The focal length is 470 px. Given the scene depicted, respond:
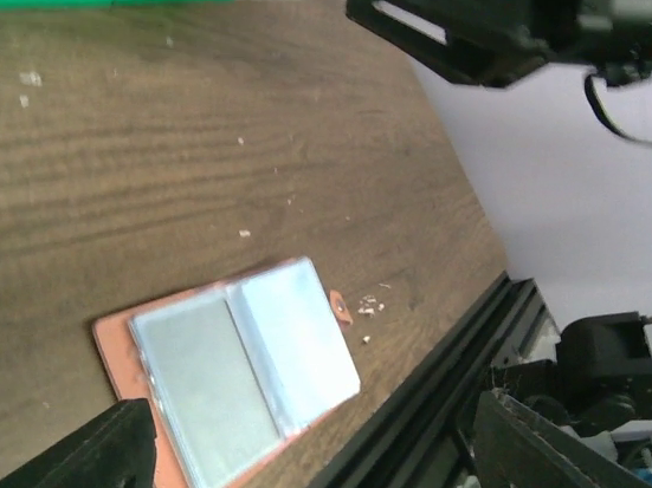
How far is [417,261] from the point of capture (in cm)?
48.0

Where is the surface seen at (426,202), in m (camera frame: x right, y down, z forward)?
(0.119, -0.049, 0.554)

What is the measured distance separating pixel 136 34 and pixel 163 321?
20.3 cm

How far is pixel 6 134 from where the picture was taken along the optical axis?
0.722 ft

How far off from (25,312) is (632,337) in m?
0.43

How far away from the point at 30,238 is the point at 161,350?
0.08 meters

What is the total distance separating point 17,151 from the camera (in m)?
0.22

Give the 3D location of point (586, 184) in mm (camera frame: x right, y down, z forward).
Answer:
(368, -83, 664)

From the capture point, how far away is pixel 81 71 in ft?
0.87

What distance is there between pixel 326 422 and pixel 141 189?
0.612ft

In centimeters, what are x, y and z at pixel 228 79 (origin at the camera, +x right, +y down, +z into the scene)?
(-7.7, -13.0, 36.6)

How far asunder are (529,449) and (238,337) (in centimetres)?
20.9

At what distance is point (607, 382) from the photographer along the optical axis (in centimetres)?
37.4

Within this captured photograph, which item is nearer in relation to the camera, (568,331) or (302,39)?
(568,331)

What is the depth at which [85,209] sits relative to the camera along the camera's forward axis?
0.23 metres

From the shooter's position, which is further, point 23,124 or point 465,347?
point 465,347

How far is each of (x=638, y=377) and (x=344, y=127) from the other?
337mm

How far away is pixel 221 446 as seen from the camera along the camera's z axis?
0.23 m

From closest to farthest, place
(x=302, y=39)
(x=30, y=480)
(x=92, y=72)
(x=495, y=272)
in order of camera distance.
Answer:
(x=30, y=480)
(x=92, y=72)
(x=302, y=39)
(x=495, y=272)

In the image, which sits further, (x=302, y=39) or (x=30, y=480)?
(x=302, y=39)

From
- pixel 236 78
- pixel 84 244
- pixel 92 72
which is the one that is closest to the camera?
pixel 84 244

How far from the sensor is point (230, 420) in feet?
0.78

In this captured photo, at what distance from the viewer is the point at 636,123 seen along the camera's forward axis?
0.62 m
